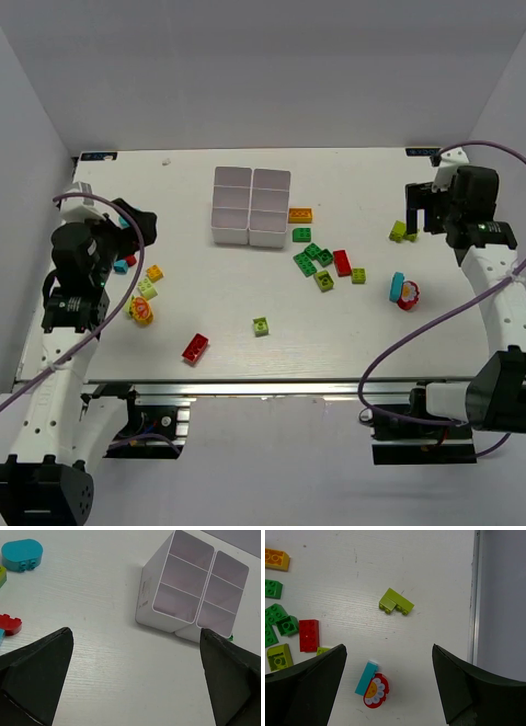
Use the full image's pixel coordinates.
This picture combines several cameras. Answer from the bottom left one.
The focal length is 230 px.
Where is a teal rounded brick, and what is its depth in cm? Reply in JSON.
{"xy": [21, 554], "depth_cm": 37.2}
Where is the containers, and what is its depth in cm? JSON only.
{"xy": [147, 593], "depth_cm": 44.2}
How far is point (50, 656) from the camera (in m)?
0.12
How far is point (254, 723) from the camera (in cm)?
7.5
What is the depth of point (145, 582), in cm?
46.9
